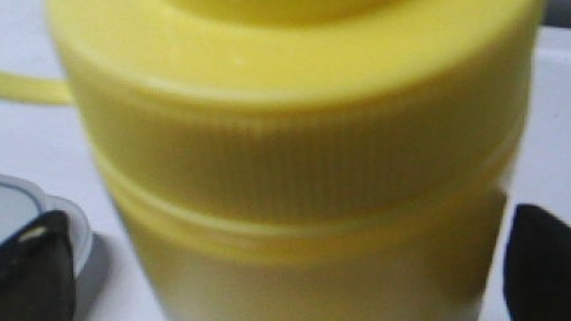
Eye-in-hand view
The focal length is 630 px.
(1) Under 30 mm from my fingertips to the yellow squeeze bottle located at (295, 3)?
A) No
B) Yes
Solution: A) No
